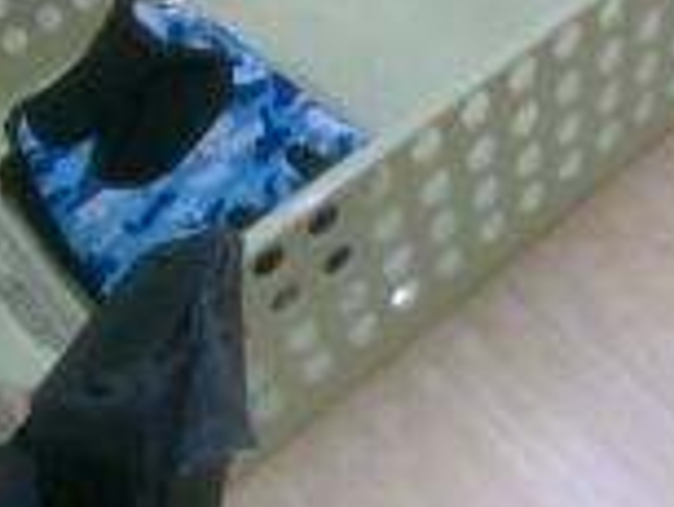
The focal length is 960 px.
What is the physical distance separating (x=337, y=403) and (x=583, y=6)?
12.1 centimetres

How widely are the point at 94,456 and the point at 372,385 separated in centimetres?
19.6

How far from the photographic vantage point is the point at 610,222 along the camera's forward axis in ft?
0.90

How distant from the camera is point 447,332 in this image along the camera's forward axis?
0.27m

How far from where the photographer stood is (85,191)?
29.7 centimetres

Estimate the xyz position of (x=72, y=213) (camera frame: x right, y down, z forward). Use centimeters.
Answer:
(-7.9, -1.2, 29.4)

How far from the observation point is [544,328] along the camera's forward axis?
0.26m

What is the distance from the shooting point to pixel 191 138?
294 mm

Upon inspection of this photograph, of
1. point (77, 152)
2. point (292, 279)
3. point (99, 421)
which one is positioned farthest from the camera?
point (77, 152)

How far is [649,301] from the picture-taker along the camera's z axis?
0.839ft

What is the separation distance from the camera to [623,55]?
23.8 cm

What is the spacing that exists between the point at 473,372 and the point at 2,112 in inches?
8.38

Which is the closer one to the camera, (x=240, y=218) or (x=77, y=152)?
(x=240, y=218)

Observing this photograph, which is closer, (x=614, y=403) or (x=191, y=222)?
(x=614, y=403)

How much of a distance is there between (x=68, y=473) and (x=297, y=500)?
0.18 metres

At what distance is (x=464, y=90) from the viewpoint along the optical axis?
204 mm

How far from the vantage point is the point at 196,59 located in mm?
307

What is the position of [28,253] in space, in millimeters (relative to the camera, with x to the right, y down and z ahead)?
(-99, 0, 316)

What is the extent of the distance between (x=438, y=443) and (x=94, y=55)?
172 mm

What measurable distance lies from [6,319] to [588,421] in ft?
0.46

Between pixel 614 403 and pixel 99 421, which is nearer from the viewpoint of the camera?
pixel 99 421

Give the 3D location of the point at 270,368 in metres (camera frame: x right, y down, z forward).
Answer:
(-0.015, 0.027, 0.230)

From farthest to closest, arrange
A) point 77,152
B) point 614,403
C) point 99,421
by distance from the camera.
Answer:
point 77,152
point 614,403
point 99,421
